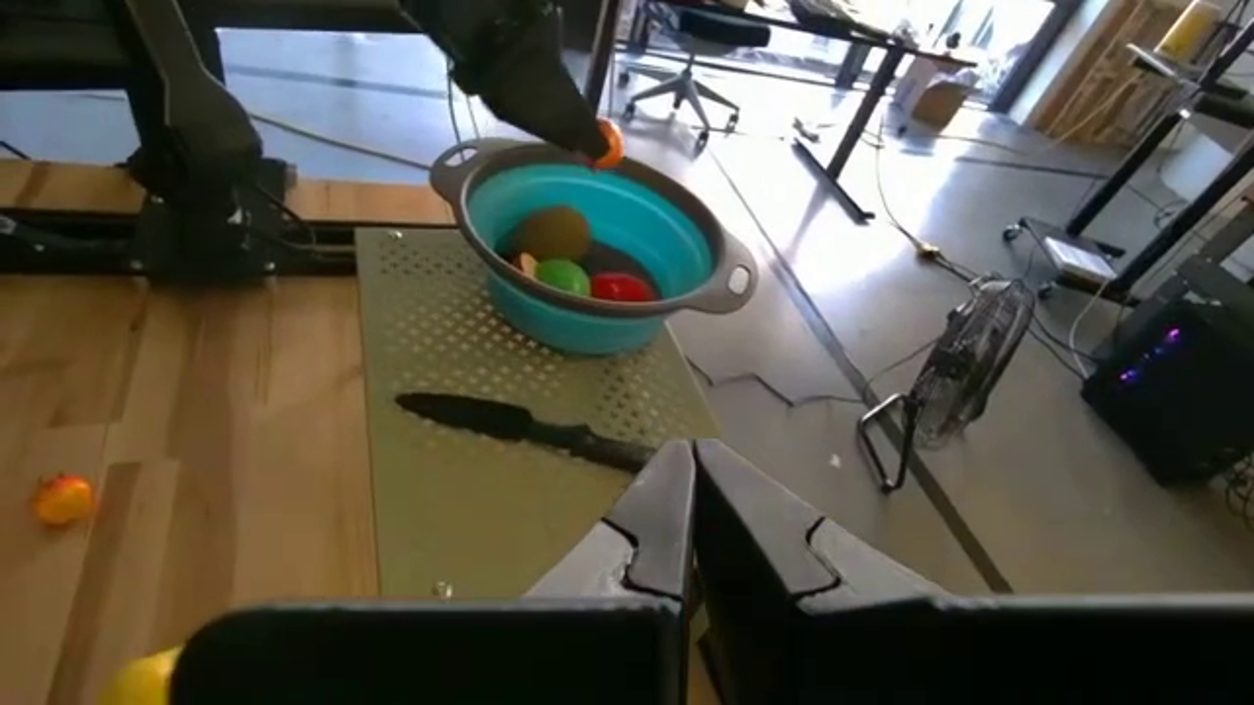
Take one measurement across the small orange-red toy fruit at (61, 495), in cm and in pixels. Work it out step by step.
Real size ≈ 3.2 cm
Opposite edges: (55, 477), (70, 521)
Size in the image = sqrt((70 - 55)^2 + (521 - 477)^2) = 46 px
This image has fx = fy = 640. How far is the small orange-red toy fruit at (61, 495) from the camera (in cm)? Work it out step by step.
Distance = focal length * real size / size in the image = 640 * 3.2 / 46 = 44.5 cm
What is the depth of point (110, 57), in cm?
74.7
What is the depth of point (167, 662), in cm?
36.5
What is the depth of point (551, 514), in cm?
36.7
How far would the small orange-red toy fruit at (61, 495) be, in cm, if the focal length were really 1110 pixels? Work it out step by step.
Distance = focal length * real size / size in the image = 1110 * 3.2 / 46 = 77.2 cm
